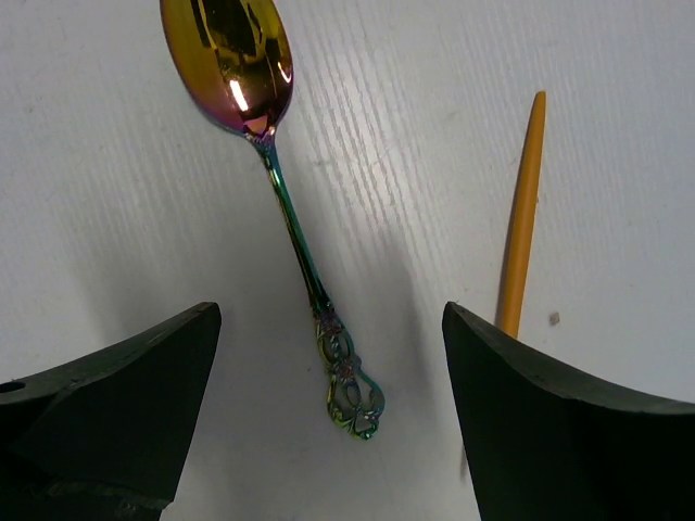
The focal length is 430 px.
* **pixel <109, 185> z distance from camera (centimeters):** 17.2
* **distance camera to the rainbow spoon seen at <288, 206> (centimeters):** 17.6
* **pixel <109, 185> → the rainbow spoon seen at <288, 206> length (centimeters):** 7.3
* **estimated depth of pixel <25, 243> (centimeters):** 17.3
